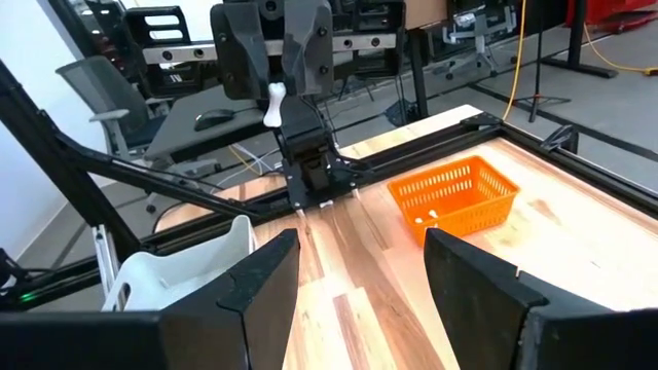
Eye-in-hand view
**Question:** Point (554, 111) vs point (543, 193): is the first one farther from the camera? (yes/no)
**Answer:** Yes.

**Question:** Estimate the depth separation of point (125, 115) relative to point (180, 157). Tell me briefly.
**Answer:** Estimated 4.9 ft.

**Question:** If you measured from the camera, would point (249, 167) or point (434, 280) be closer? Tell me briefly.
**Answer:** Should be point (434, 280).

